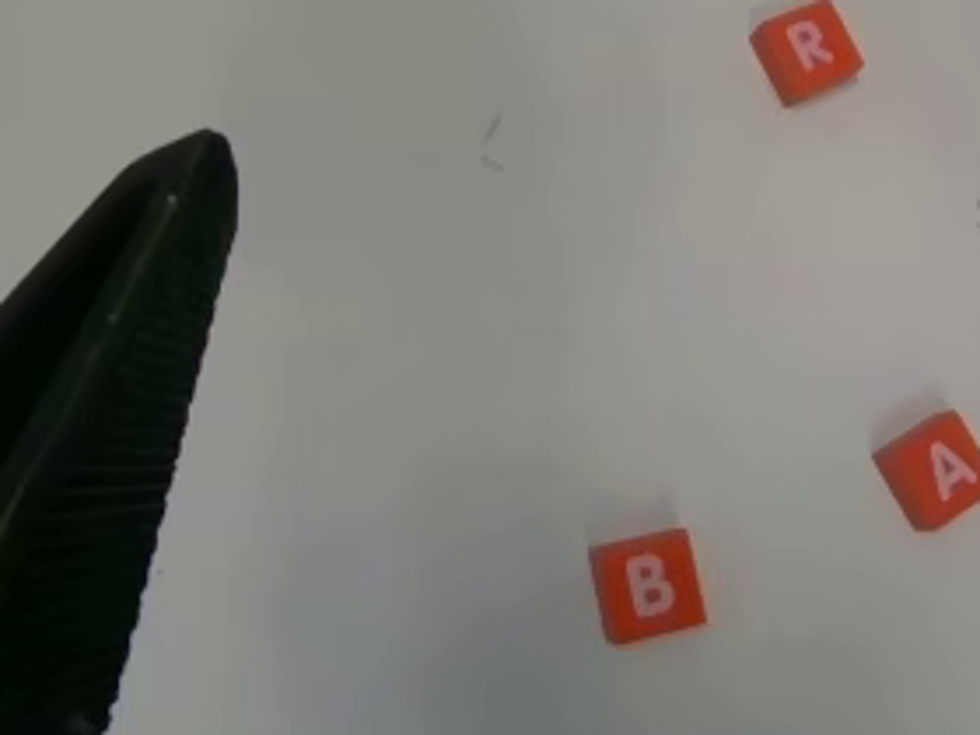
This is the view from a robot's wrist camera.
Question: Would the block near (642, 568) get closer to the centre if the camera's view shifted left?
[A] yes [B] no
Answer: [B]

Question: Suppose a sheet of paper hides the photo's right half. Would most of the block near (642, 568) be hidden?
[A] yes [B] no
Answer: [A]

